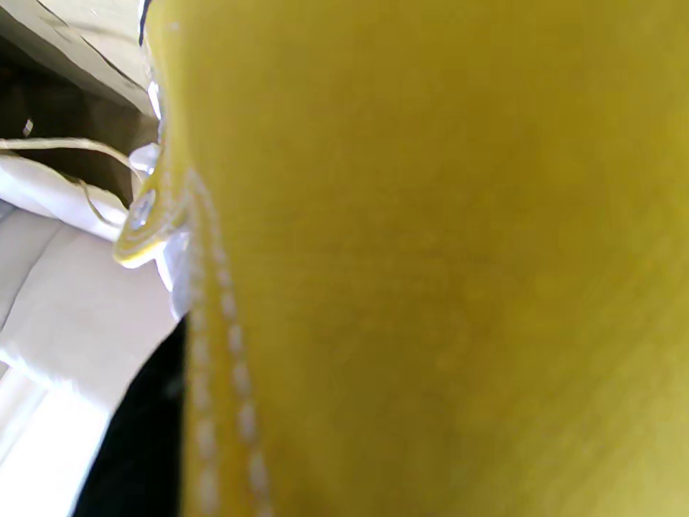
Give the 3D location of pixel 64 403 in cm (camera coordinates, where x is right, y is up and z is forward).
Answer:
(-38.5, -19.9, 50.0)

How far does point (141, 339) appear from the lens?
1.679 feet

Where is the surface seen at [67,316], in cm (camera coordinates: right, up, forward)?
(-39.1, -8.2, 51.8)

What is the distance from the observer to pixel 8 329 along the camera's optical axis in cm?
51.8

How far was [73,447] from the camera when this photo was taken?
485 millimetres

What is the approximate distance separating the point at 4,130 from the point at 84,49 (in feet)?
0.90

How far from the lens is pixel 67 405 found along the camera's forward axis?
0.50 m

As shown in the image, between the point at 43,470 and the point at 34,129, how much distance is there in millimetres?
436

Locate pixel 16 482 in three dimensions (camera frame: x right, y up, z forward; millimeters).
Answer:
(-437, -297, 474)

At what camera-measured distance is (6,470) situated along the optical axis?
1.567 ft

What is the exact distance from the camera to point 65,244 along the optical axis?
576 mm

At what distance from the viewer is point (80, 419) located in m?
0.49

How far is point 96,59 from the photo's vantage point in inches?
10.95

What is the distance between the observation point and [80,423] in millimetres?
493
